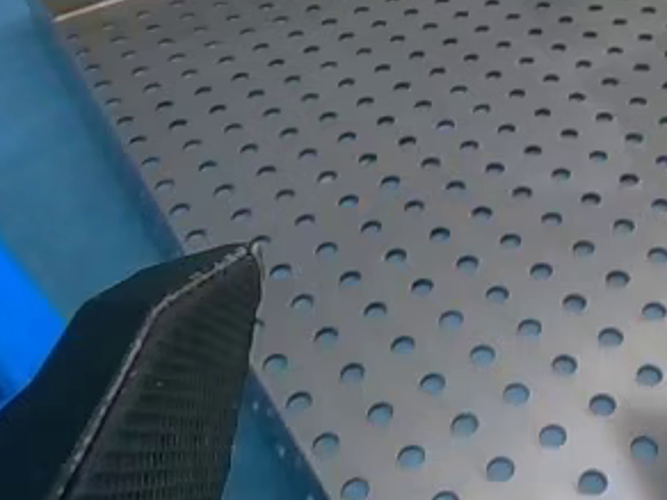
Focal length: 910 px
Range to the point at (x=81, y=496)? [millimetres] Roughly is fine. 65mm
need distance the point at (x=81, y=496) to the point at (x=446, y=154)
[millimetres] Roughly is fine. 239mm
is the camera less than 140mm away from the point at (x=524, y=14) nope
